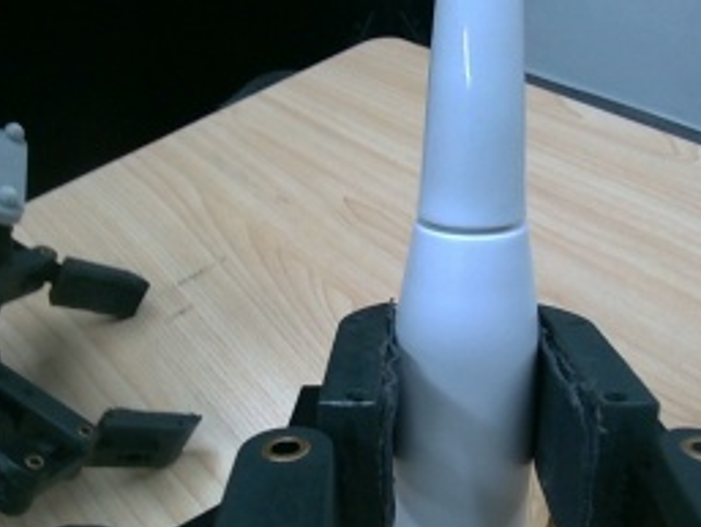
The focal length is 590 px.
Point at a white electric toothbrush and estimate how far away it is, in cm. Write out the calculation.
Position in the image: (465, 315)
Opposite edges: (399, 316), (535, 317)
Span in pixels = √((535 − 399)² + (317 − 316)²) = 136 px
Physical span ≈ 2.1 cm
Depth = focal length × physical span ÷ span in pixels = 590 × 2.1 ÷ 136 = 9.1 cm
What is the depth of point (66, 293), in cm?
27.3
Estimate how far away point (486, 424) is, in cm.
9.2
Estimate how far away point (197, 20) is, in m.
1.270
